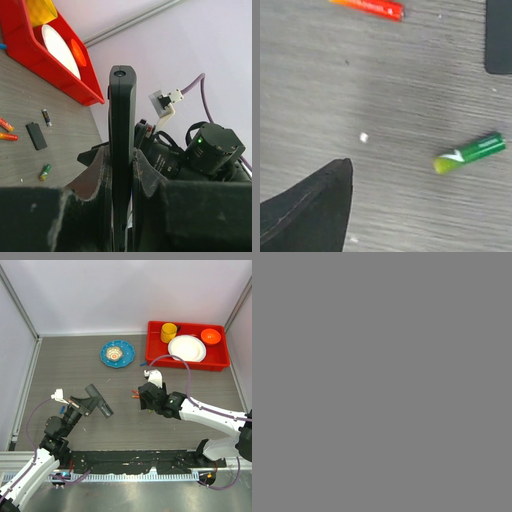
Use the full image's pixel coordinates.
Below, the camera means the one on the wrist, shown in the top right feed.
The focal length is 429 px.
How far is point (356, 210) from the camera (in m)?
0.255
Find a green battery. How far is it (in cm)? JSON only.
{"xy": [470, 151], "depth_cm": 24.5}
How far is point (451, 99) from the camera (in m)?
0.251
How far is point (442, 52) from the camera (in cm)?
24.9
